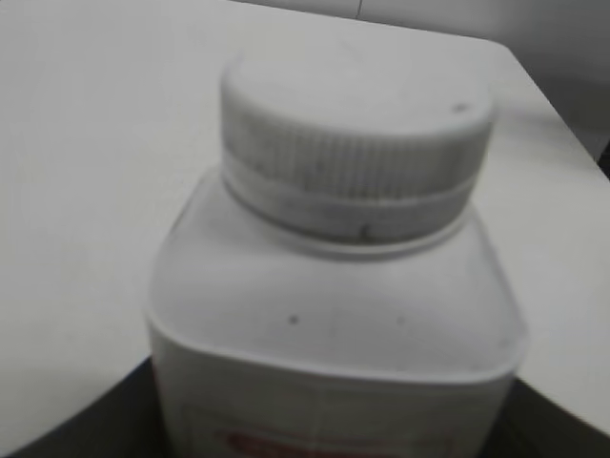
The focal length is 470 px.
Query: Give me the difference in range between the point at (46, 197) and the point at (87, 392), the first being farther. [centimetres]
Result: About 8.6 centimeters.
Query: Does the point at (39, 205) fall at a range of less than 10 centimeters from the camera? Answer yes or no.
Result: No.
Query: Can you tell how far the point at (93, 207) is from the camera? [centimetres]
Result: About 25.6 centimeters.
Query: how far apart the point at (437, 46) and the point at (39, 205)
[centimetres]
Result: About 48.5 centimeters.
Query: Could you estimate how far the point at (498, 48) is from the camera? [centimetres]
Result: About 60.6 centimeters.
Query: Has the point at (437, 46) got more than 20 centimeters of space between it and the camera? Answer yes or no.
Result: Yes.
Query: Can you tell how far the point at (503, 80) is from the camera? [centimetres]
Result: About 50.7 centimeters.
